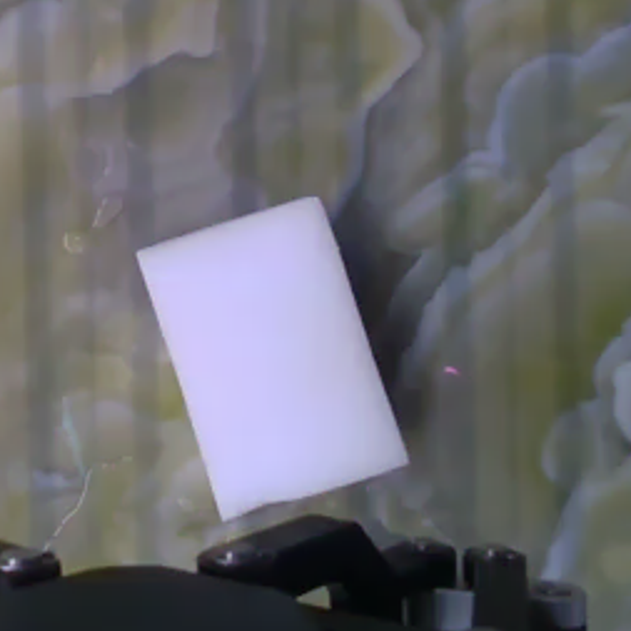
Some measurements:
Edge to edge, the white sponge at pixel [288, 410] spans 2.6 in.
At its longest, the white sponge at pixel [288, 410] measures roughly 3.9 in.
